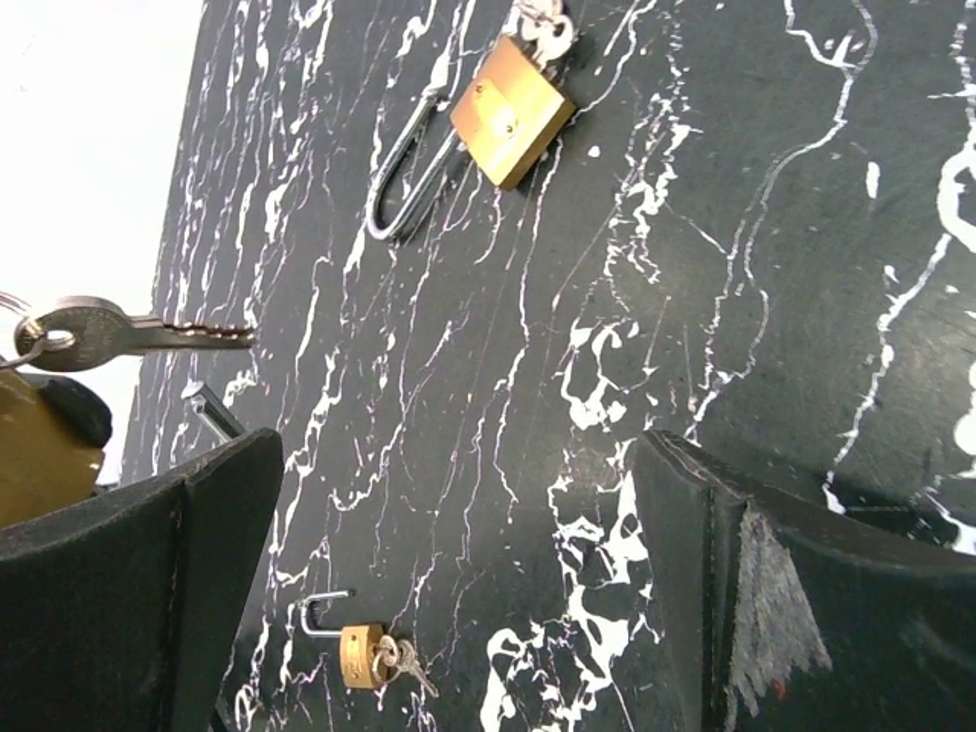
Q1. Which direction, left or right, aligns the end effector with the silver key @ (89, 331)? Reply in plain English.
A1. It's left for the silver key @ (89, 331).

Q2. hmm, the small brass padlock @ (360, 639)... left of my hand or right? Reply in plain English.
A2. The small brass padlock @ (360, 639)? left.

Q3. How far forward, along the gripper's axis, is the small brass padlock @ (360, 639) from the tips of the jaws? Answer in cm. Reply in plain English.
A3. Approximately 0.8 cm.

